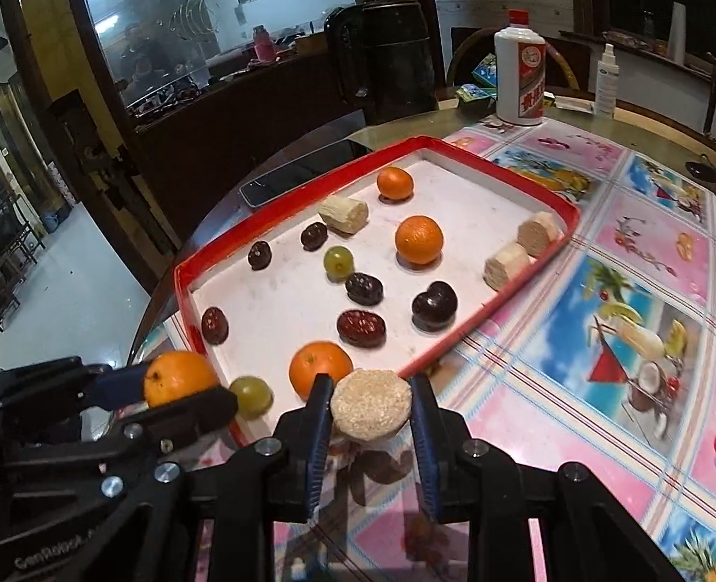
How far is the table located at x=646, y=289 located from the spray bottle located at x=606, y=81 (mm)? Number only. -> 508
How far does the point at x=582, y=310 sit from the white bottle located at x=520, y=78 (mm)? Number only. -> 362
When you look at this photo, can you tell me which of the two, the red tray located at x=474, y=198 or the spray bottle located at x=606, y=81, is positioned farther away from the camera that took it? -> spray bottle
Which would the camera see as farther away: the white bottle located at x=520, y=78 or the point at x=265, y=382? -> white bottle located at x=520, y=78
The table located at x=646, y=289 or the point at x=388, y=506, which one's closer? -> point at x=388, y=506
please estimate depth for the point at x=250, y=127
Answer in mm. Number only. -> 1126
what depth is the point at x=582, y=310 at
Answer in mm. Number only. -> 200
